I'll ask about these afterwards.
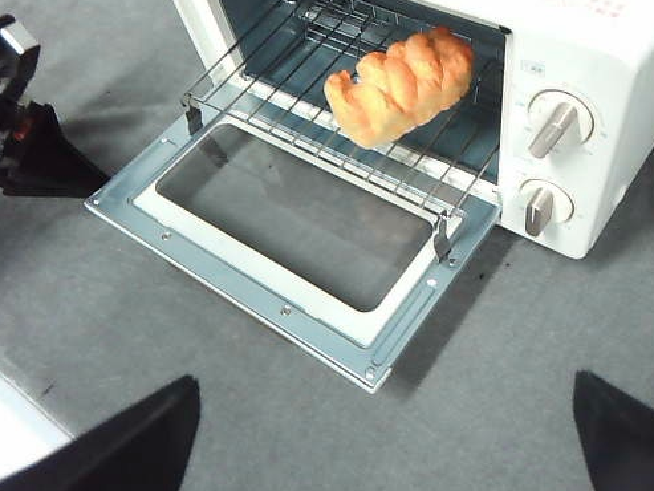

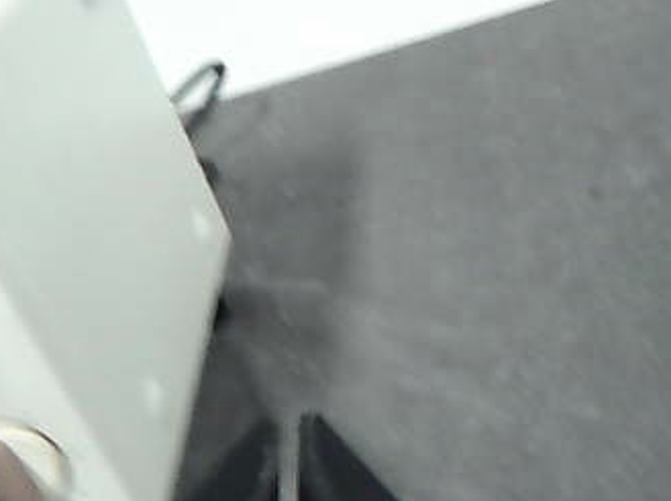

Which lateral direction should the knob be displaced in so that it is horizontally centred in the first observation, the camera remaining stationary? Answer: left
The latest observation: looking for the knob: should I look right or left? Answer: left
